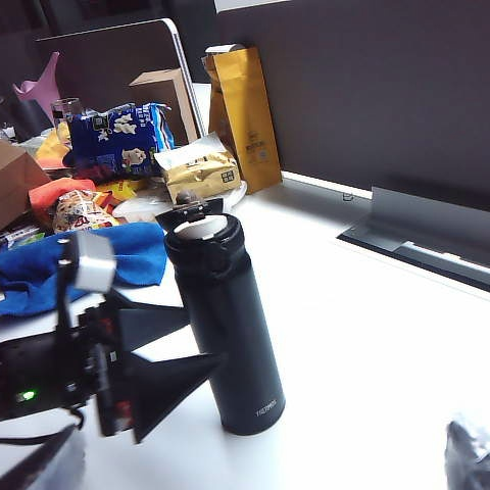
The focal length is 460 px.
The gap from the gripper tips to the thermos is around 30 cm.
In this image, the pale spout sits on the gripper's left.
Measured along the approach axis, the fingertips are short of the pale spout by 25 cm.
